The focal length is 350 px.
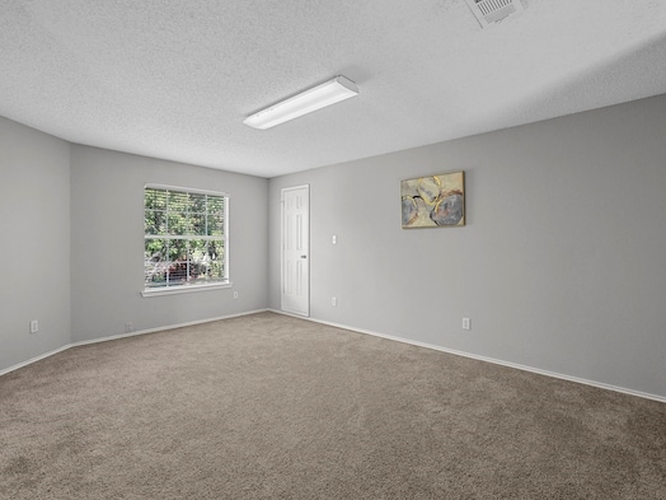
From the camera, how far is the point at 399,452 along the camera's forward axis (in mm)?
2141

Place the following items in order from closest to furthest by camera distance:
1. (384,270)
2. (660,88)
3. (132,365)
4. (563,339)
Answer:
(660,88), (563,339), (132,365), (384,270)

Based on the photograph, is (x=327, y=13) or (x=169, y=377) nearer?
(x=327, y=13)

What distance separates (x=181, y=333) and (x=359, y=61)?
418 centimetres

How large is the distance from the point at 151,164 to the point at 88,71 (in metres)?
2.62

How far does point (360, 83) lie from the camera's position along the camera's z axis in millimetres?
2629

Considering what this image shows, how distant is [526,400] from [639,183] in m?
2.00

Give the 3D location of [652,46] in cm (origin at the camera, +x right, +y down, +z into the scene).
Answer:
(196, -125, 201)

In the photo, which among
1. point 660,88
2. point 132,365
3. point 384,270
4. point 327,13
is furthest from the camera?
point 384,270

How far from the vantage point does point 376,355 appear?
12.9ft

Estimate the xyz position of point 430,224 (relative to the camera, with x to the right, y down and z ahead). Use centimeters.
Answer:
(117, -31, 413)

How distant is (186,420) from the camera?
8.59ft

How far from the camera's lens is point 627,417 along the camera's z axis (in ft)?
7.94

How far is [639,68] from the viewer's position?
2253 mm

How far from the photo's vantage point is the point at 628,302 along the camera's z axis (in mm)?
2810

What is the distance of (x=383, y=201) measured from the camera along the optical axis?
183 inches

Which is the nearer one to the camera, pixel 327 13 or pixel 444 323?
pixel 327 13

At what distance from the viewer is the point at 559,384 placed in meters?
3.02

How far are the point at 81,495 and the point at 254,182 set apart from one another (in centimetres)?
500

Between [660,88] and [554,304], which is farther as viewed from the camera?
[554,304]

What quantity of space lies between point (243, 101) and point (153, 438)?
101 inches

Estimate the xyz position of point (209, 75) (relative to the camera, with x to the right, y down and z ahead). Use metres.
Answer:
(-0.87, -1.24, 2.56)

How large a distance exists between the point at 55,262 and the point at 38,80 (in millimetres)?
2197
